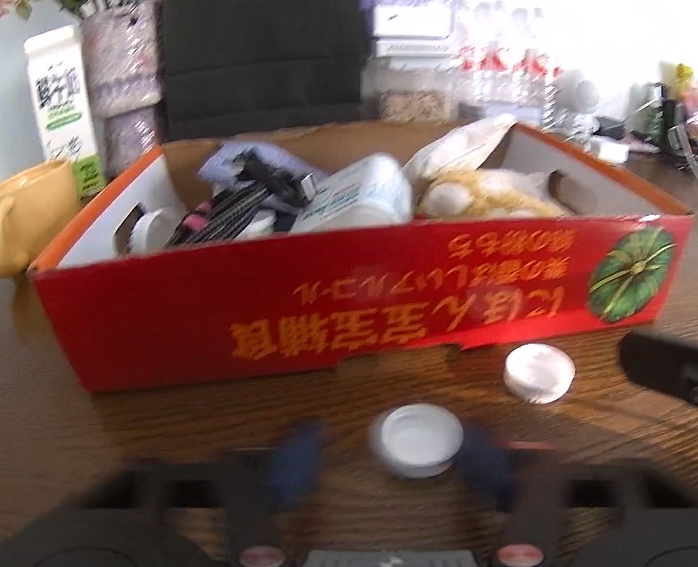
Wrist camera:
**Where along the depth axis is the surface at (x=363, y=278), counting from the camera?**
17.5cm.

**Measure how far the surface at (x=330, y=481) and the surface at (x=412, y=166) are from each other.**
About 18.9cm apart.

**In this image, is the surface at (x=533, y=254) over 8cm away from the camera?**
Yes.

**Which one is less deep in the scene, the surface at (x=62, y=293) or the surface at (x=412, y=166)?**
The surface at (x=62, y=293) is closest.

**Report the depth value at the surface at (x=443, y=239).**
That's 16.9cm.

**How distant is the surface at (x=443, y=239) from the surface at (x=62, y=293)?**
I get 16.0cm.

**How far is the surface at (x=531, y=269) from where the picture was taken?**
Its depth is about 18.3cm.

